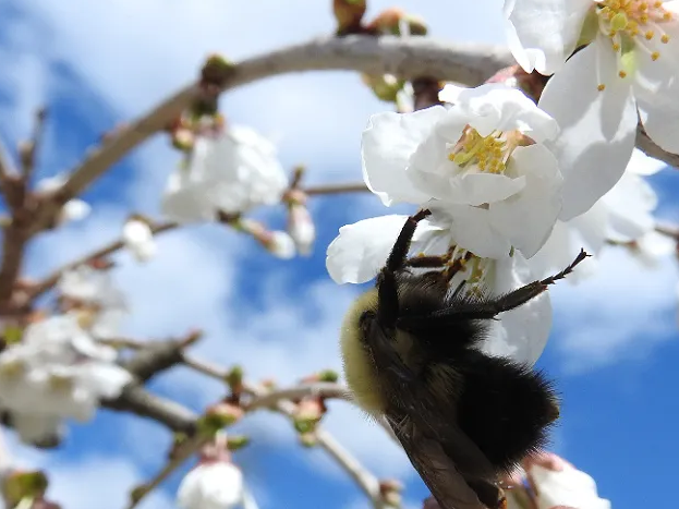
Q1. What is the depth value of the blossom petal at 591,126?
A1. 8.0 cm

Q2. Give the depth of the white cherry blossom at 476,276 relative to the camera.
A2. 9.7 cm

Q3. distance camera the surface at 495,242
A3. 8.4 cm

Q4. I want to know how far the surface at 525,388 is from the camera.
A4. 9.6 cm

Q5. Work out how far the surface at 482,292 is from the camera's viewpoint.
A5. 9.7 cm

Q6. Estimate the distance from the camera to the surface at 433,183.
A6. 8.2 cm

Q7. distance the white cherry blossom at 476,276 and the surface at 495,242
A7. 1.3 cm

